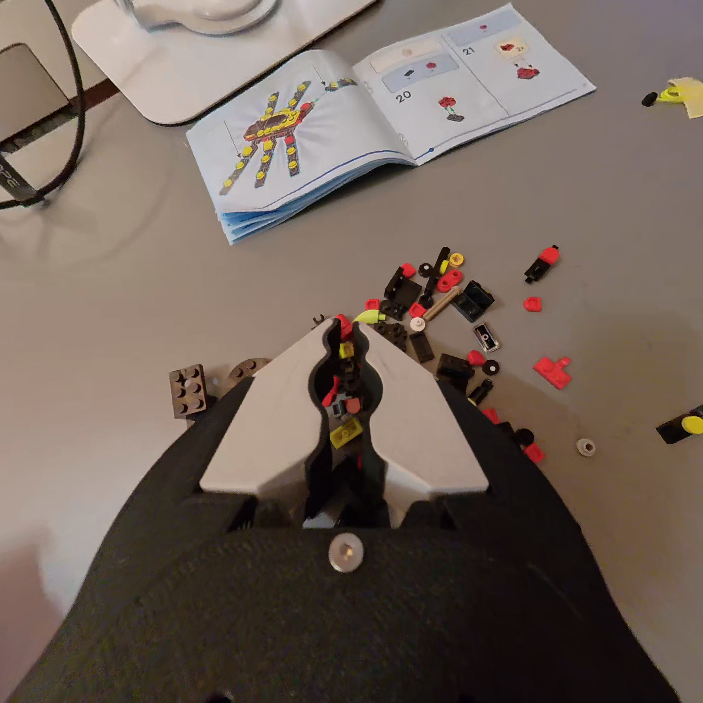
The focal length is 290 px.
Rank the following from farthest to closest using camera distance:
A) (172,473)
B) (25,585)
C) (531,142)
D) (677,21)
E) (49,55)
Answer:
1. (49,55)
2. (677,21)
3. (531,142)
4. (25,585)
5. (172,473)

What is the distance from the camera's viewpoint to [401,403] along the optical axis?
0.283 feet

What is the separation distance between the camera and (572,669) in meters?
0.039

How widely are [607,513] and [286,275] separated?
199mm

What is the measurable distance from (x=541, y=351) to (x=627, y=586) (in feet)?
0.347

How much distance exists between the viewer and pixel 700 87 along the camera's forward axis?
19.3cm

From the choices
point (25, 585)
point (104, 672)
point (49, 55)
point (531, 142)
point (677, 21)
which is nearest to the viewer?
point (104, 672)

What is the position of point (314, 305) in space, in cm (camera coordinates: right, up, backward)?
(-2.1, 2.6, -17.0)

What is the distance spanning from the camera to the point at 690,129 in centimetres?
18.8

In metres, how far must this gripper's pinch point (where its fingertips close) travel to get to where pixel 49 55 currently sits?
0.345

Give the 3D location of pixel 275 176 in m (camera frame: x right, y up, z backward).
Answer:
(-0.046, 0.106, -0.179)

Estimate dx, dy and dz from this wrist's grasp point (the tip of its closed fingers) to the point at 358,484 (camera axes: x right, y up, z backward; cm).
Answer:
(0.3, -7.8, 1.3)

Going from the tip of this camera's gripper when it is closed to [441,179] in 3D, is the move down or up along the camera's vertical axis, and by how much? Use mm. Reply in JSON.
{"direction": "up", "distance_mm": 95}

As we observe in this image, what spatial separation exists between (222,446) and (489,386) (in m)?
0.124

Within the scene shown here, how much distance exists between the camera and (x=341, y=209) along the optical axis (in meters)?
0.186

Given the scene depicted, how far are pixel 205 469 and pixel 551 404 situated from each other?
15.6 cm

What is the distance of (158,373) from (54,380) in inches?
2.34

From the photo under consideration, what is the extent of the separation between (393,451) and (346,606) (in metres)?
0.033

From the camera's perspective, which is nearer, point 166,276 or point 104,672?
point 104,672

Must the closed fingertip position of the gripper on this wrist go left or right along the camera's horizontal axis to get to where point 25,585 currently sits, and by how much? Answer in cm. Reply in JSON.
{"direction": "left", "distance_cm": 15.3}

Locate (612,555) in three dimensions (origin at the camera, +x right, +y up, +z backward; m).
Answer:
(0.114, -0.090, -0.129)

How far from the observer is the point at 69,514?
14.6cm

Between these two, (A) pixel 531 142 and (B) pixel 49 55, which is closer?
(A) pixel 531 142

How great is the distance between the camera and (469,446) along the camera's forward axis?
74 millimetres

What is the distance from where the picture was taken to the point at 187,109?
21.2 centimetres

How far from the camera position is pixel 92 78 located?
0.231m

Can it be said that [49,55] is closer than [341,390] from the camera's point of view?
No
